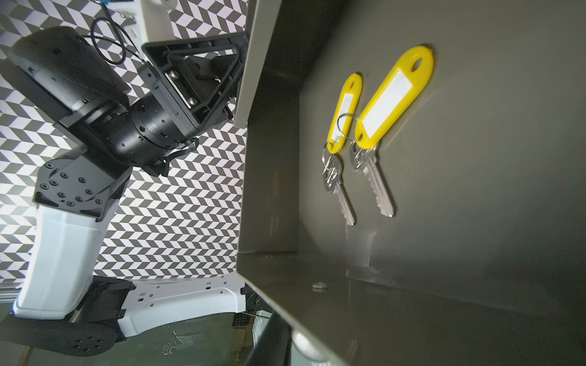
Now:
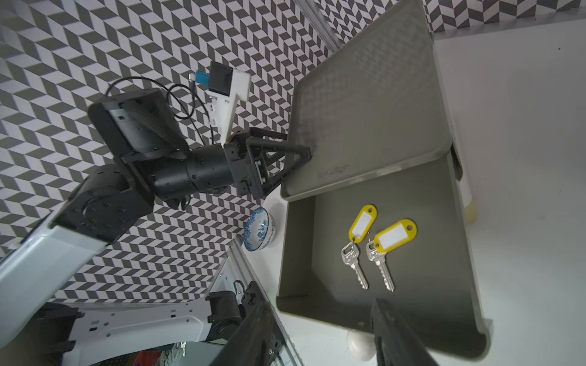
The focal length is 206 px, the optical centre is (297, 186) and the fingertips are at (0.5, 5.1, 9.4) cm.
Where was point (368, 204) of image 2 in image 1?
[350, 76]
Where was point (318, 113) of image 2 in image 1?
out of view
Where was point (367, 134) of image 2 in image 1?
out of view
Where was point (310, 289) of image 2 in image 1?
[299, 243]
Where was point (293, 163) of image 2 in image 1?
[231, 66]
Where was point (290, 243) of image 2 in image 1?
[248, 181]
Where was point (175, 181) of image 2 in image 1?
[127, 139]
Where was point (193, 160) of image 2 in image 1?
[136, 110]
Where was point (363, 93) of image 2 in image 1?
out of view
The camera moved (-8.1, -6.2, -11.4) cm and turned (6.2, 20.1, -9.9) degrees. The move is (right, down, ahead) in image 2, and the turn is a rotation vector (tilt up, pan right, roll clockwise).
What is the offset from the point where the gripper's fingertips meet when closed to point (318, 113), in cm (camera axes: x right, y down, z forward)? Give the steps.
Same point in image 1: out of view, so can't triangulate
Depth ≈ 28.2 cm
Right of the camera ≈ 2.8 cm
Down from the camera ≈ -9.4 cm
From the fingertips = (right, down, depth) − fingertips = (2.8, -9.4, 28.2) − (0.5, 5.1, 9.4) = (2.3, -14.5, 18.8) cm
Between the fingers? no
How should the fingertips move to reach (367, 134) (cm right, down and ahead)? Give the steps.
Same point in image 1: out of view, so can't triangulate
Depth ≈ 21.0 cm
Right of the camera ≈ 7.1 cm
Down from the camera ≈ -5.0 cm
From the fingertips = (right, down, depth) − fingertips = (7.1, -5.0, 21.0) − (0.5, 5.1, 9.4) = (6.6, -10.1, 11.6) cm
Between the fingers? no
